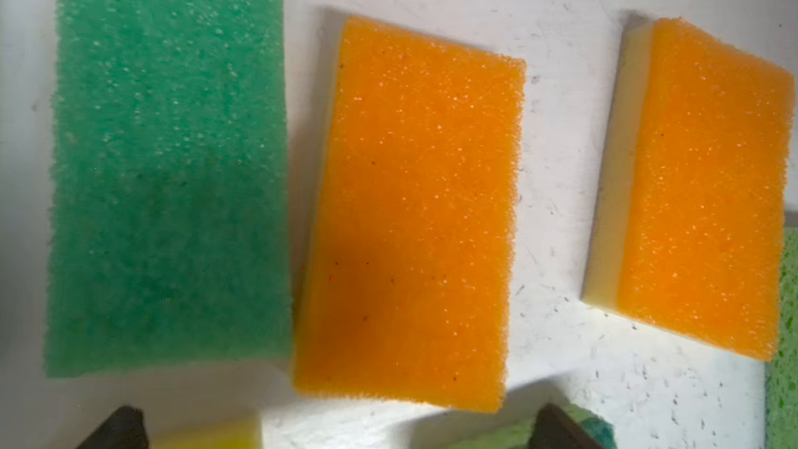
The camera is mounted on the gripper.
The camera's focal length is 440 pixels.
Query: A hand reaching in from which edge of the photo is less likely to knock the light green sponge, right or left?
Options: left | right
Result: right
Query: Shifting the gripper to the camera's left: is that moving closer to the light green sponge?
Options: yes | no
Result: yes
